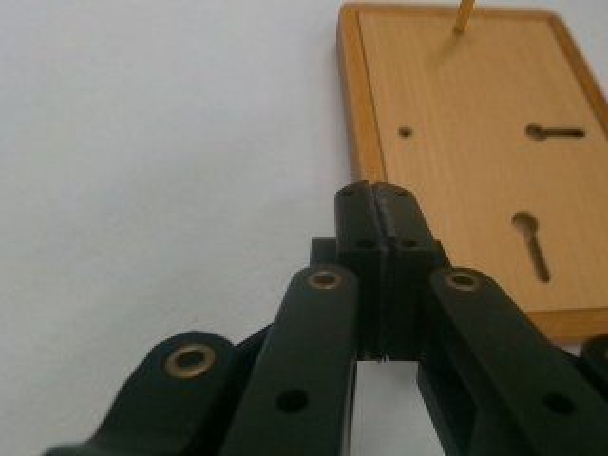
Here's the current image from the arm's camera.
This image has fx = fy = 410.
i need the depth for the board @ (510, 162)
Answer in millimeters. Answer: 159 mm
How far from the camera would you say pixel (223, 164) is? Answer in millimeters. Answer: 181 mm
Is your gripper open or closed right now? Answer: My gripper is closed, with its two fingertips together.
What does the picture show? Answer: A black gripper is held over a white surface, with a light wooden board that has holes, keyhole-shaped slots and a thin yellowish peg standing in it.
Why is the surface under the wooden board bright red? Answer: The surface under the board is not red; it is whitish.
